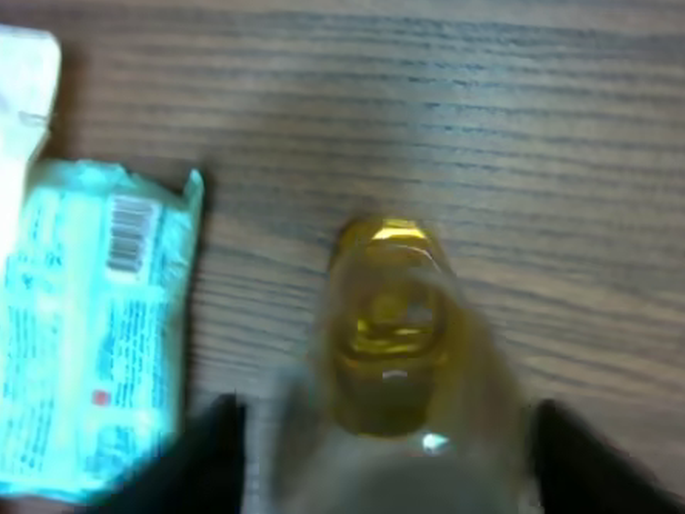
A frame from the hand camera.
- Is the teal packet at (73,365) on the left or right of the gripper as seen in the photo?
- left
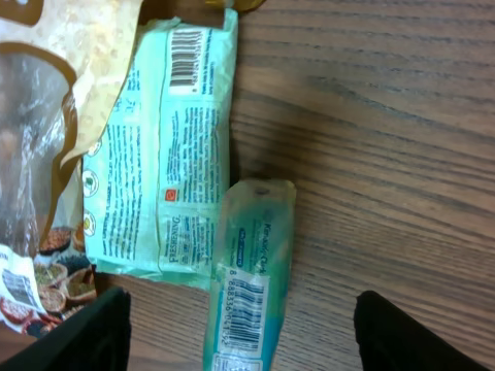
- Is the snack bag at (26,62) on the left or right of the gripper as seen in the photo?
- left
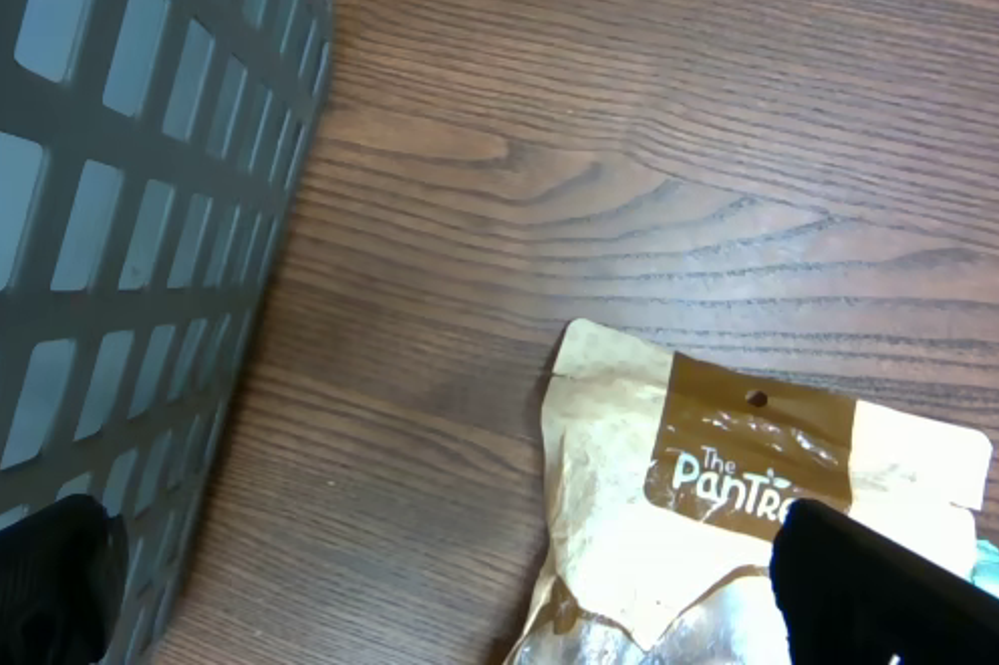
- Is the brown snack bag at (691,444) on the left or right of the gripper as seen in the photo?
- right
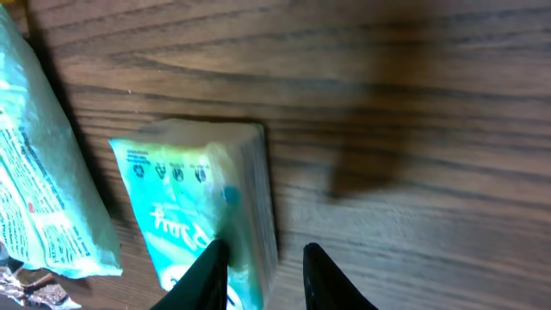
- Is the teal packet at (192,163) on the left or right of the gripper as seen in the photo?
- left
